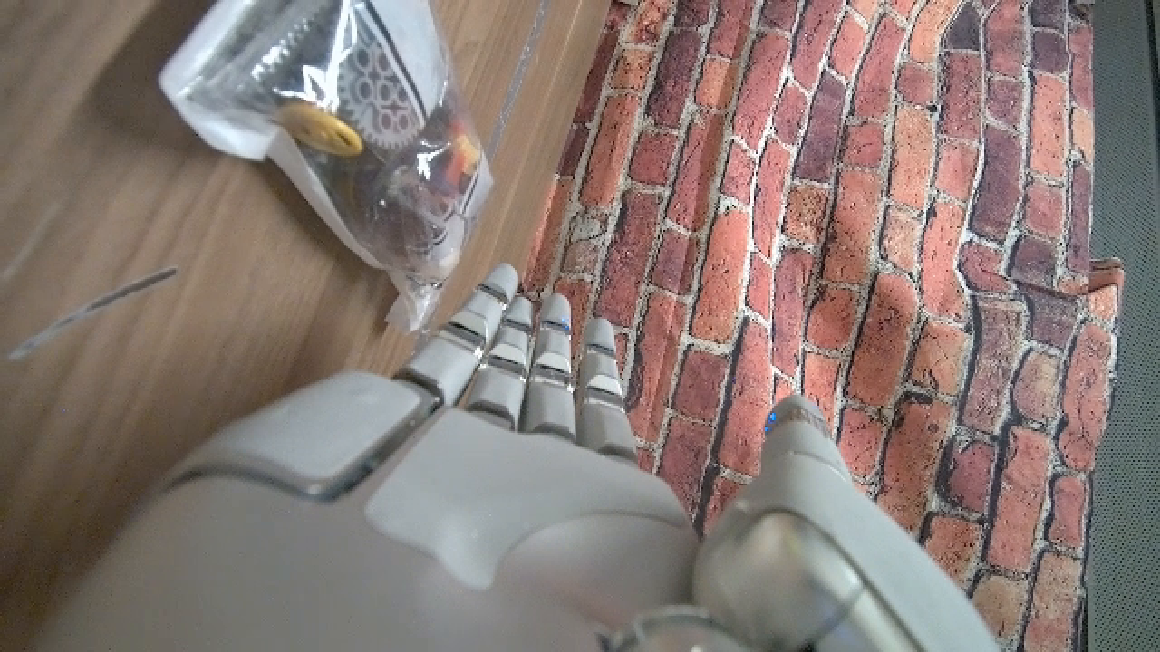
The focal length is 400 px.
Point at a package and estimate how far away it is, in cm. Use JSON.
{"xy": [309, 82], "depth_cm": 11.2}
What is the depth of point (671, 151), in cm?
59.9
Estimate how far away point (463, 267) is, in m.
0.346
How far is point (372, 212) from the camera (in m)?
0.158
